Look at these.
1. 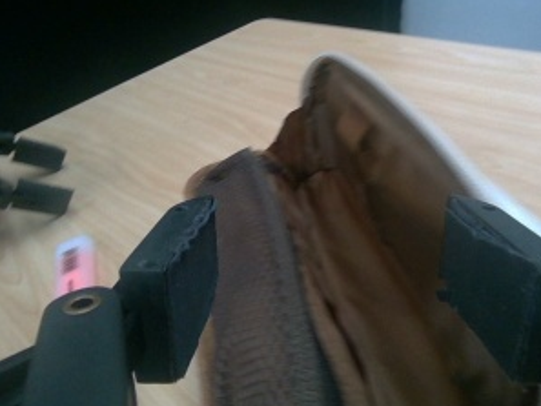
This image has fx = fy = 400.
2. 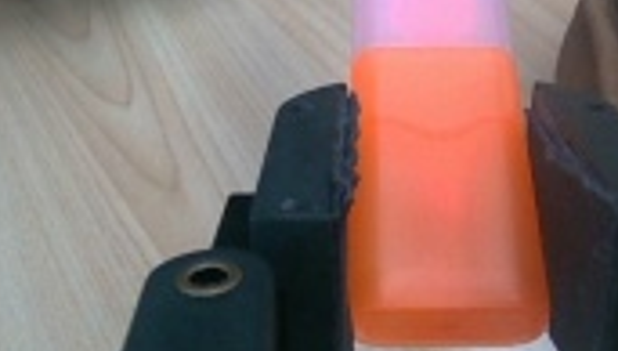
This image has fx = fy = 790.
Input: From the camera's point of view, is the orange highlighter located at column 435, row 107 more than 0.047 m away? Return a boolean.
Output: true
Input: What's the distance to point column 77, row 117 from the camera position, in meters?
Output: Close to 0.249 m.
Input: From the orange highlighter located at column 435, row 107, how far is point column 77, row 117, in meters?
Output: Around 0.174 m, point to point.
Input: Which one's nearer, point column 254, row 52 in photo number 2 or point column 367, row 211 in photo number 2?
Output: Looks like point column 367, row 211 in photo number 2.
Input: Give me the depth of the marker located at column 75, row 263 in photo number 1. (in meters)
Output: Around 0.272 m.
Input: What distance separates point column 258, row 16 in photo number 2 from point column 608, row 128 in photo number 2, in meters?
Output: That's roughly 0.191 m.
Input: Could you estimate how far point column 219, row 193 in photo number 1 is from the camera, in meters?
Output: Depth: 0.242 m.
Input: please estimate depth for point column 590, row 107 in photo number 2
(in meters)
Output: The depth is 0.094 m.
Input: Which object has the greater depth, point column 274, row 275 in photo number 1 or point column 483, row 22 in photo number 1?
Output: Point column 483, row 22 in photo number 1 is deeper.
